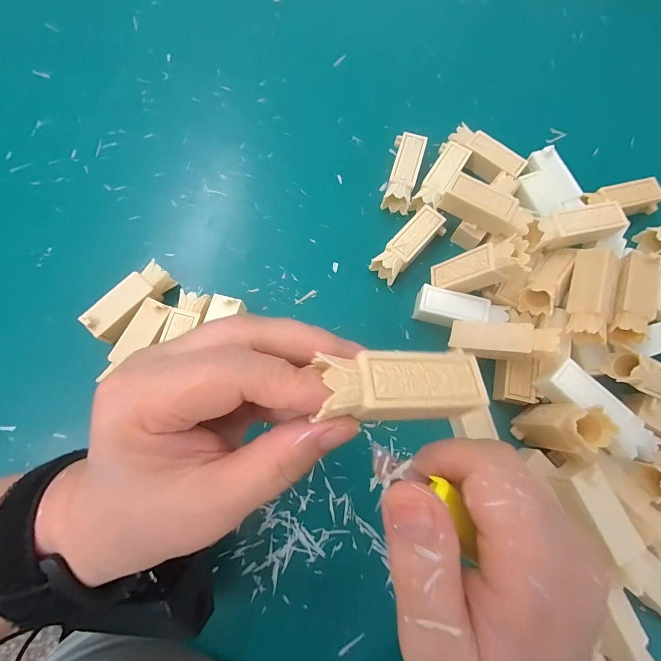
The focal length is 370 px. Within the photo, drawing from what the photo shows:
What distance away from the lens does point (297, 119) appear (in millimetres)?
313

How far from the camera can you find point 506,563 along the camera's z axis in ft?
0.351

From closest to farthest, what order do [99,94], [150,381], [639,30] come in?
[150,381] < [99,94] < [639,30]

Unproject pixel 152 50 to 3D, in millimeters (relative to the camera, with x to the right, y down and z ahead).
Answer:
(-158, -249, 327)

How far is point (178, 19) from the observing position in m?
0.339

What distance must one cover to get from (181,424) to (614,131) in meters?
0.414

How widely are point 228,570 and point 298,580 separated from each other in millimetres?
42

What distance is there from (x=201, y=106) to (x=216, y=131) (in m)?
0.031

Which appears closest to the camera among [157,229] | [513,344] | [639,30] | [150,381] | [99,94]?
[150,381]

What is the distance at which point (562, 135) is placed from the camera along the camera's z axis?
0.310 m

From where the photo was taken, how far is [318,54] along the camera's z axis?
33.3 centimetres

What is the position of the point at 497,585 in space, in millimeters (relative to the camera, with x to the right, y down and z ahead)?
(49, 75, 108)

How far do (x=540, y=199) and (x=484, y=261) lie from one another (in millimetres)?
93

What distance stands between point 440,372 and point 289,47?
351 millimetres

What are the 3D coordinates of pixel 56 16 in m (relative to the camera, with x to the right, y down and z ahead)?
(-0.253, -0.290, 0.339)

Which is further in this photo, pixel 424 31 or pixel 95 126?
pixel 424 31

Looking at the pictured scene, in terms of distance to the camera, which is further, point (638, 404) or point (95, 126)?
point (95, 126)

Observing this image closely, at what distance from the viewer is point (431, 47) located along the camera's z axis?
336 mm

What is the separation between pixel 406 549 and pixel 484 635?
3.3cm

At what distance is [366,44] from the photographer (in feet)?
1.104

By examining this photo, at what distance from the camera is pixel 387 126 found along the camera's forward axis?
1.021 ft

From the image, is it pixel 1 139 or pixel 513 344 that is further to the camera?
pixel 1 139

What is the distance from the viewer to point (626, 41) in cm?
34.5
